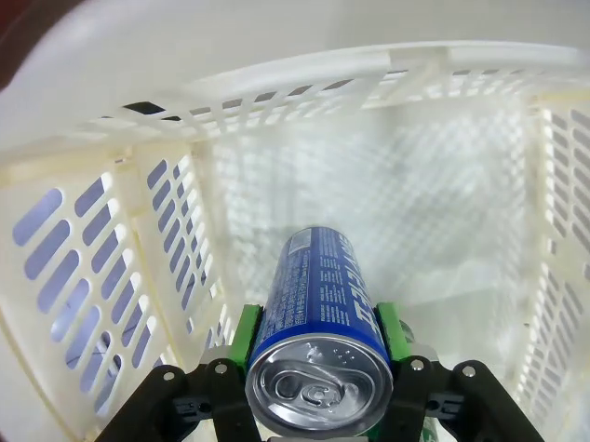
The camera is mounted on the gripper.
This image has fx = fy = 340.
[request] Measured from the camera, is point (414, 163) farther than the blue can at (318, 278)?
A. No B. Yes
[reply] B
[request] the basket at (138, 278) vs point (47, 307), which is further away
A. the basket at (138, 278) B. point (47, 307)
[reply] A
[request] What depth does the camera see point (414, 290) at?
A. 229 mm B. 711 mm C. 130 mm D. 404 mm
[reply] A
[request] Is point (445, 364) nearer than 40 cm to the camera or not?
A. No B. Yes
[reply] B
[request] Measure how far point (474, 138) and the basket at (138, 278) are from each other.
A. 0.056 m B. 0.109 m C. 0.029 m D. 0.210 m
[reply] D
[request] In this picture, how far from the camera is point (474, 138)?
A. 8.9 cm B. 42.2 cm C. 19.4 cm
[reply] C
